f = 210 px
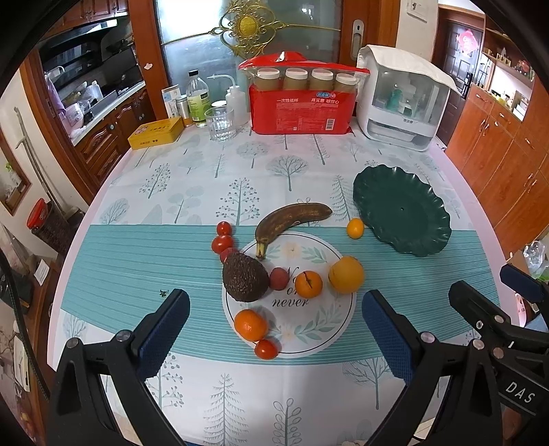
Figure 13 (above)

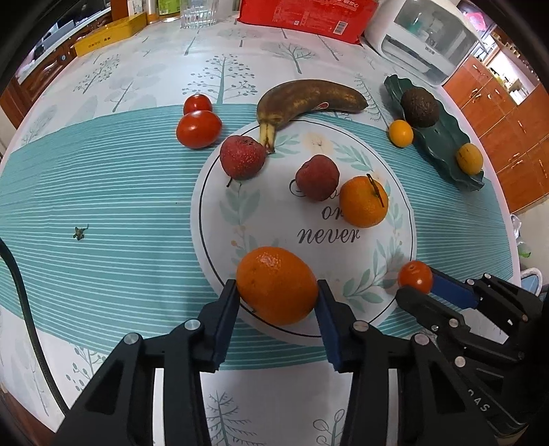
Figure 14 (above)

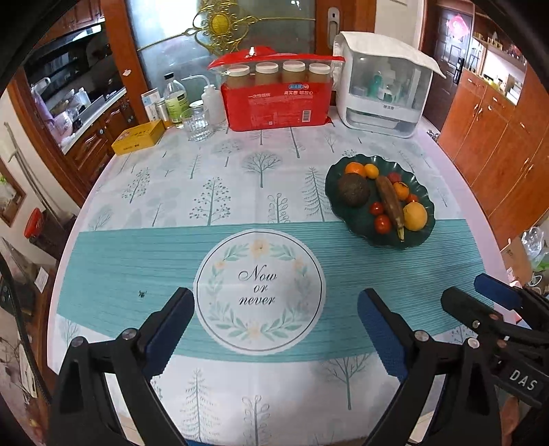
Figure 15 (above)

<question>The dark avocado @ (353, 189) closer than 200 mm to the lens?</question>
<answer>No.</answer>
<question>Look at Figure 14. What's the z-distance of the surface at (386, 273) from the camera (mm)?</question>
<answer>156</answer>
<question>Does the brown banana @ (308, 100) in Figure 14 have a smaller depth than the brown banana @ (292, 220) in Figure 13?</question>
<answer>Yes.</answer>
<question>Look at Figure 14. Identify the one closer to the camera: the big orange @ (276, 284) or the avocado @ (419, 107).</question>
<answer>big orange</answer>
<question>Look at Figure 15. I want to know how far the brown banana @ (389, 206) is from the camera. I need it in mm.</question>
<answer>313</answer>
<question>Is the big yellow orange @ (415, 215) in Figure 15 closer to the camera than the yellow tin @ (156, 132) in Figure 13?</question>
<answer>Yes.</answer>
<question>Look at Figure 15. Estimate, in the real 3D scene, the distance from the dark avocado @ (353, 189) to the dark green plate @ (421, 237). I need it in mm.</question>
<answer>155</answer>
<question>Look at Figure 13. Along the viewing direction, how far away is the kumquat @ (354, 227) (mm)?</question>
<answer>336</answer>
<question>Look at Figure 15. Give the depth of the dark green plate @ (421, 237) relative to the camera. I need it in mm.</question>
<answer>310</answer>
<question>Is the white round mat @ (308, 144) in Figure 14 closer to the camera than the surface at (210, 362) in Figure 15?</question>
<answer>Yes.</answer>
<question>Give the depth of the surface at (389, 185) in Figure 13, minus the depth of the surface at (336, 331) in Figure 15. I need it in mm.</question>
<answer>153</answer>
